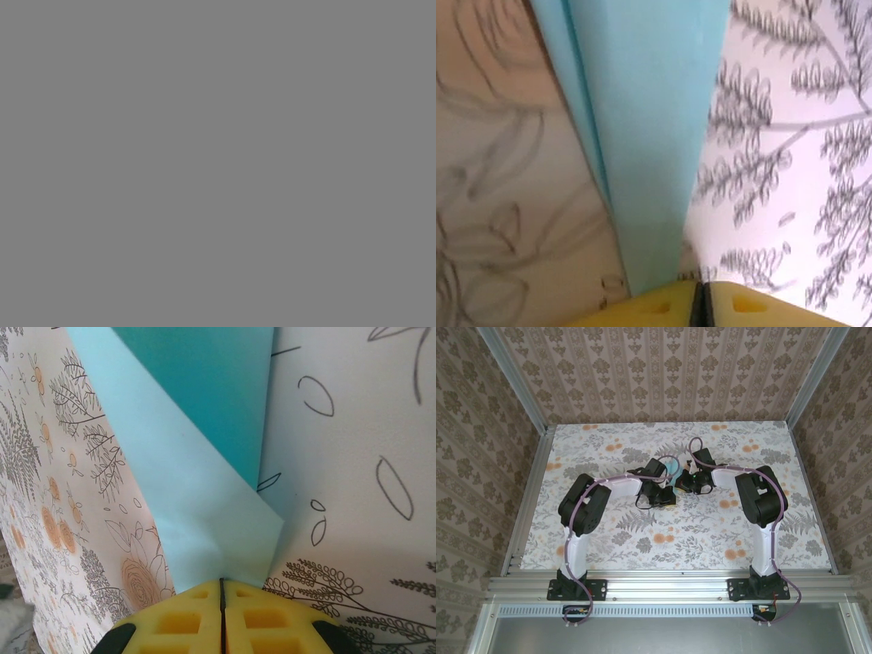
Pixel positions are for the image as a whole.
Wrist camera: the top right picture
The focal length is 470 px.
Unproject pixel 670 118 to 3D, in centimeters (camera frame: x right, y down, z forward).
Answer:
(0.3, -0.7, 7.7)

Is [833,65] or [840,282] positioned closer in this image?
[833,65]

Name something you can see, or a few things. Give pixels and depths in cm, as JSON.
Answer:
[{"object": "folded turquoise paper", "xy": [641, 80], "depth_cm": 7.1}]

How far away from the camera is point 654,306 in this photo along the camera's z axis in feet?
0.27

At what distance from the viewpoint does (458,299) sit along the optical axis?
6.9 centimetres

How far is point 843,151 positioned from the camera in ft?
0.35

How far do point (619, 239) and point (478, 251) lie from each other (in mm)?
22

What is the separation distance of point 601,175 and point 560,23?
0.02 m

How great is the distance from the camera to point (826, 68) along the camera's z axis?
3.66 inches

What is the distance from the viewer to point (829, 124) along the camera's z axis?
0.328 feet

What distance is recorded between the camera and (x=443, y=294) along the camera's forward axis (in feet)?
0.22

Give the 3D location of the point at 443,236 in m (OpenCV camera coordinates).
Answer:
(-0.027, 0.009, 0.065)

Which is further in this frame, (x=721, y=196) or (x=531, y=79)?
(x=721, y=196)

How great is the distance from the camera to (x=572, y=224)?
2.93 inches

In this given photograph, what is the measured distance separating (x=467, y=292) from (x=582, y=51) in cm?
3.7

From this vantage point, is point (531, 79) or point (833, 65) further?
point (833, 65)

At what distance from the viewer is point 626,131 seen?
73mm
